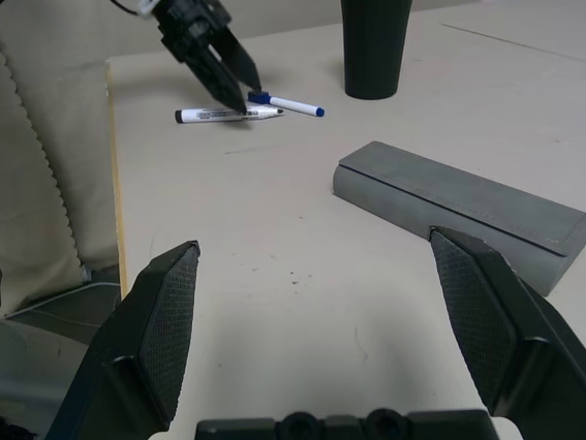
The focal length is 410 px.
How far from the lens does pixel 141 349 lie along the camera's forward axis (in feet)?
0.265

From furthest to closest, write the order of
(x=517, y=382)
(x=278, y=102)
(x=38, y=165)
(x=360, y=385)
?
(x=38, y=165) → (x=278, y=102) → (x=360, y=385) → (x=517, y=382)

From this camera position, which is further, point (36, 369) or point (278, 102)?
point (278, 102)

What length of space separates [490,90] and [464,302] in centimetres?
41.4

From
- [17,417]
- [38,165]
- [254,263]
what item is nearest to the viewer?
[254,263]

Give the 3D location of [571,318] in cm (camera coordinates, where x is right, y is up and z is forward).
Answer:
(14.2, -5.0, 20.7)

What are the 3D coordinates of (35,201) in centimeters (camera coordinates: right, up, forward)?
(-65.9, 4.6, 101.7)

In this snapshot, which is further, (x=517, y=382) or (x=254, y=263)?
(x=254, y=263)

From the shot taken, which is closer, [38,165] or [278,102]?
[278,102]

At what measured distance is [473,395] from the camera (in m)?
0.176

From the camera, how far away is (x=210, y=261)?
24.9cm

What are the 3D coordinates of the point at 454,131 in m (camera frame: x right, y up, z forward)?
(0.147, 0.081, 0.374)

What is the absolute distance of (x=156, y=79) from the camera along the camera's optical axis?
529 millimetres

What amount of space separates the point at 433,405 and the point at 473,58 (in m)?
0.495

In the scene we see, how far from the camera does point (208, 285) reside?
233mm

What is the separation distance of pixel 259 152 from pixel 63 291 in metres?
1.029

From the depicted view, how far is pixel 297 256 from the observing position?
250 millimetres

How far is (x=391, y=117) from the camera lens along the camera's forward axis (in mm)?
404

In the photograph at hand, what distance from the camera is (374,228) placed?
0.879ft

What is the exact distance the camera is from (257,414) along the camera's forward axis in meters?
0.173

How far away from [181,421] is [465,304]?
131mm

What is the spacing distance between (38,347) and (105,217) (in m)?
0.841

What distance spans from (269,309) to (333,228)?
0.256 feet
